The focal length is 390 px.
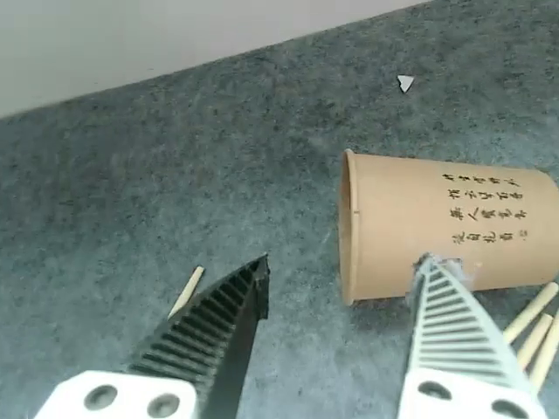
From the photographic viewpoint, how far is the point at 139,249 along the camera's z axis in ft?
0.830

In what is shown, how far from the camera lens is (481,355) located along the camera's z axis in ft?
0.271

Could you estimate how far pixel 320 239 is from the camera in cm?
23.3

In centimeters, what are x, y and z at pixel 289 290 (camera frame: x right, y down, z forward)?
(0.6, 4.7, 22.7)

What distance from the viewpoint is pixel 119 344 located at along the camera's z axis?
0.774 feet

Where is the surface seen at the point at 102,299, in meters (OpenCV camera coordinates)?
(-0.110, 0.056, 0.247)

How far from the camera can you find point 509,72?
24.4 centimetres

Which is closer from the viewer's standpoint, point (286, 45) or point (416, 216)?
point (416, 216)

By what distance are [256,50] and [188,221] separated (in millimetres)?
134

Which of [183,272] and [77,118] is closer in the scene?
[183,272]

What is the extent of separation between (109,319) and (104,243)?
0.049 metres

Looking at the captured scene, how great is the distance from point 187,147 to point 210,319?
0.188 m

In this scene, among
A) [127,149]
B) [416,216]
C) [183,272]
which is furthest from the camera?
[127,149]

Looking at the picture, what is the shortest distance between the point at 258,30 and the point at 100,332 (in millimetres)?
222

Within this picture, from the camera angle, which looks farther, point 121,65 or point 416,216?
point 121,65

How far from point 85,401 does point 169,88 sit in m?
0.255

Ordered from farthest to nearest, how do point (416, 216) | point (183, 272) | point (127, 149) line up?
point (127, 149)
point (183, 272)
point (416, 216)

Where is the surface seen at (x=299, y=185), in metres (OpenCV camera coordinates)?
(0.012, -0.015, 0.246)

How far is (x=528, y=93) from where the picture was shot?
237 mm

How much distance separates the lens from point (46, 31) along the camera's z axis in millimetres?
252

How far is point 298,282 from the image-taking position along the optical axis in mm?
228

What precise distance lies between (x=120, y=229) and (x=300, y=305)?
0.423ft

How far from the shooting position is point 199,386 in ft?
0.266
